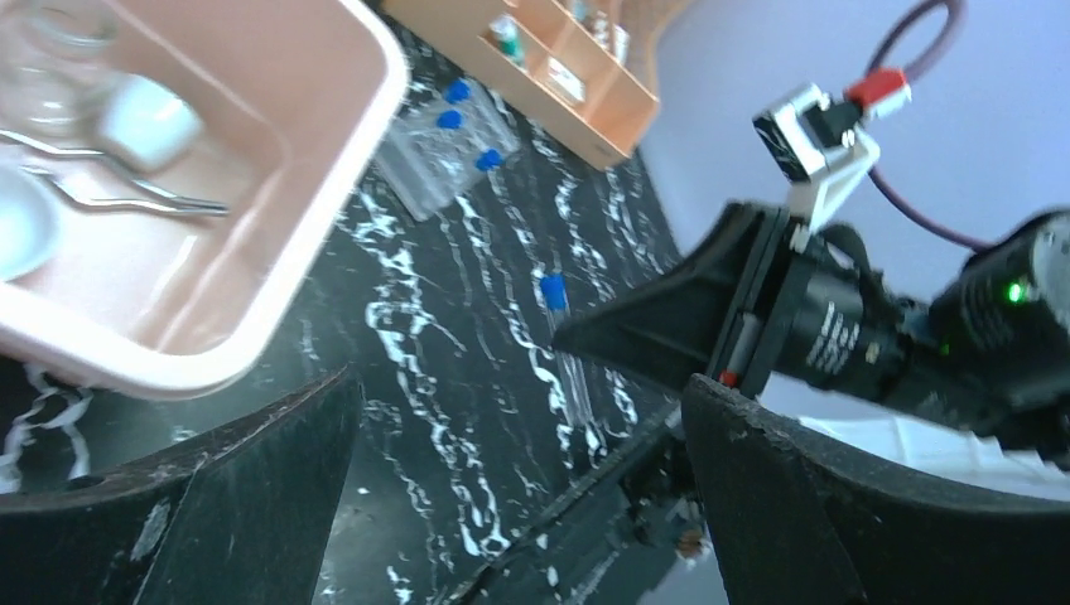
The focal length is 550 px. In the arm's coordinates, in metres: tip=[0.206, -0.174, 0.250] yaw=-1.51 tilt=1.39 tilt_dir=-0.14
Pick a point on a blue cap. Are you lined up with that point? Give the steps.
Blue cap: at (552, 289)
Where the gripper would land if lowered vertically: (207, 461)
Gap right in the image: about 0.275 m
Gap up in the image: about 0.199 m
Image right, in the arm's axes = (cos(yaw), sin(yaw)) = (cos(-1.51), sin(-1.51)) = (0.061, -0.998)
Image up, in the arm's axes = (-sin(yaw), cos(yaw)) = (0.998, 0.061)
Move = gap right * image right + gap up * image up = 0.275 * (0.061, -0.998) + 0.199 * (0.998, 0.061) = (0.215, -0.262) m
Goal = tip + move = (0.206, -0.174) + (0.215, -0.262) = (0.421, -0.436) m
Length of the move = sqrt(0.215^2 + (-0.262)^2) = 0.339 m
Lined up (within 0.02 m)? 0.339 >= 0.02, so no
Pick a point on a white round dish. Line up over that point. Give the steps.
White round dish: at (28, 201)
Where the gripper would land if lowered vertically: (207, 461)
Gap right in the image: about -0.110 m
Gap up in the image: about 0.105 m
Image right, in the arm's axes = (cos(yaw), sin(yaw)) = (cos(-1.51), sin(-1.51)) = (0.061, -0.998)
Image up, in the arm's axes = (-sin(yaw), cos(yaw)) = (0.998, 0.061)
Move = gap right * image right + gap up * image up = -0.110 * (0.061, -0.998) + 0.105 * (0.998, 0.061) = (0.098, 0.116) m
Goal = tip + move = (0.206, -0.174) + (0.098, 0.116) = (0.304, -0.058) m
Length of the move = sqrt(0.098^2 + 0.116^2) = 0.152 m
Lined up already (within 0.02 m)? 0.152 >= 0.02, so no
